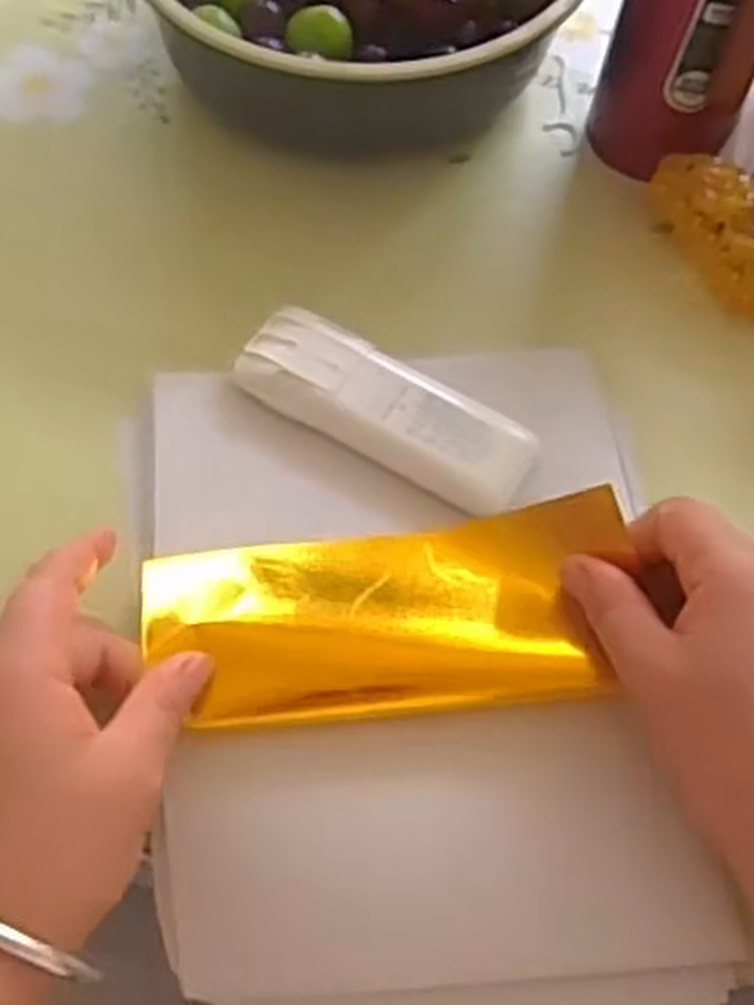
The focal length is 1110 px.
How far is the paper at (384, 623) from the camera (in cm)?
40.2
